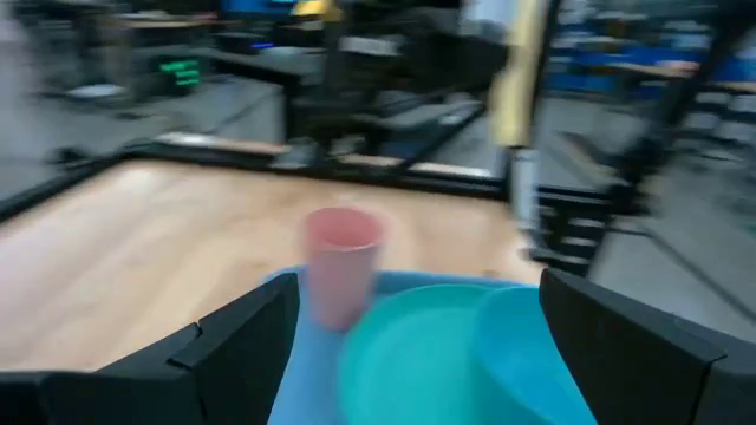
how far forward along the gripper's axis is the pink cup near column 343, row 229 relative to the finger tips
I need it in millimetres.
261 mm more.

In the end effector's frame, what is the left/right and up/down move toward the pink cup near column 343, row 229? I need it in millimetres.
Move 49 mm left and 89 mm down.

